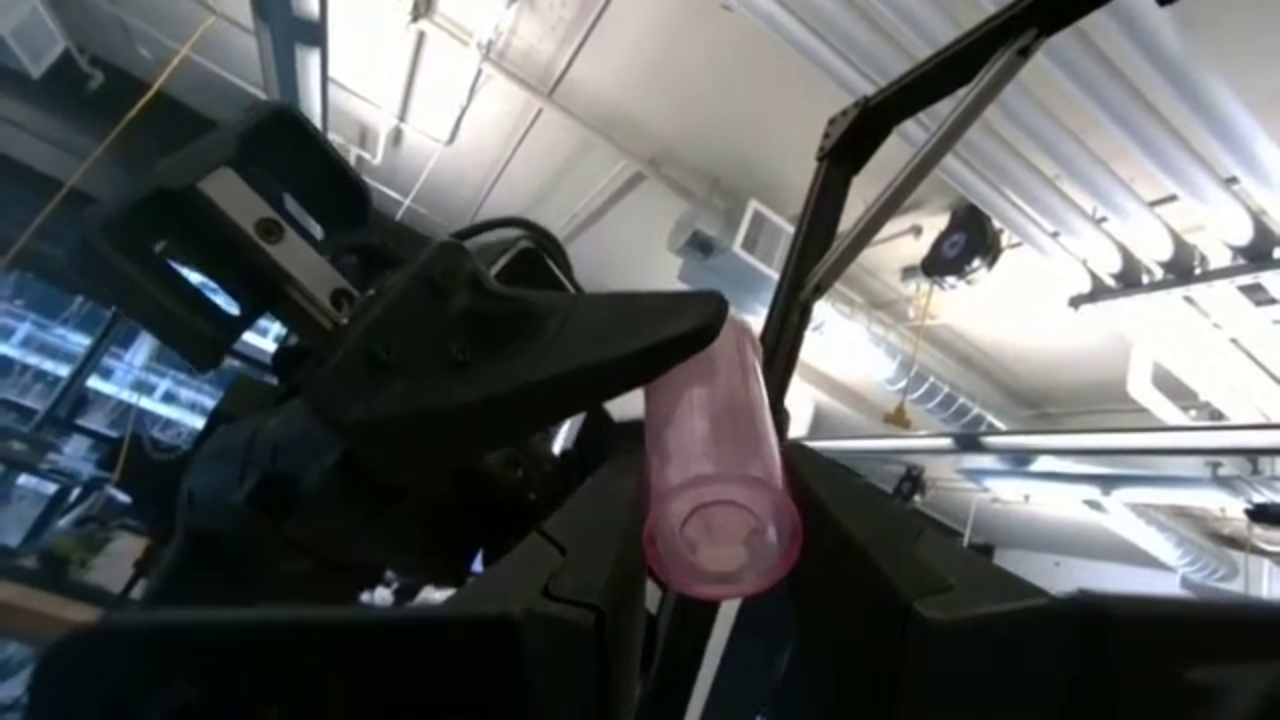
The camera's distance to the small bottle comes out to 90 mm.
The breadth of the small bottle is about 20 mm.
